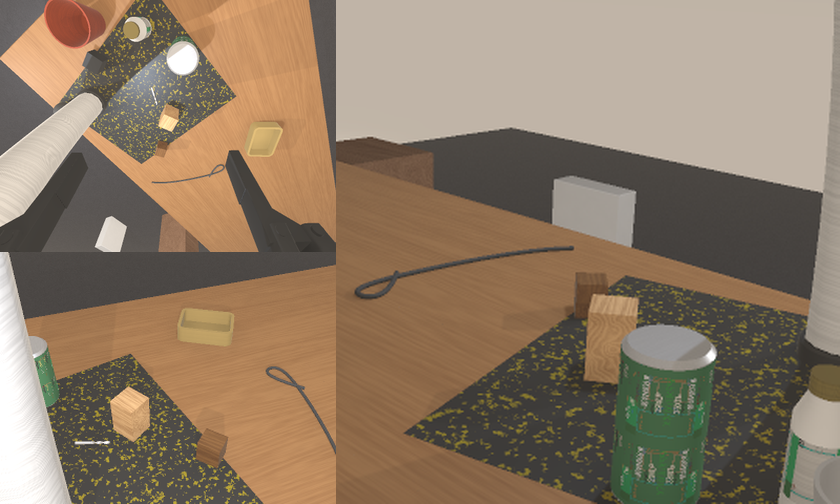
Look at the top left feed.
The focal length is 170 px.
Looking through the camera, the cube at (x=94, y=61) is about 17.0in away.
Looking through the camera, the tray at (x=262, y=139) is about 22.1in away.
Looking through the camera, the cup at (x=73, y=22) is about 15.4in away.
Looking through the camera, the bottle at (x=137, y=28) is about 12.6in away.
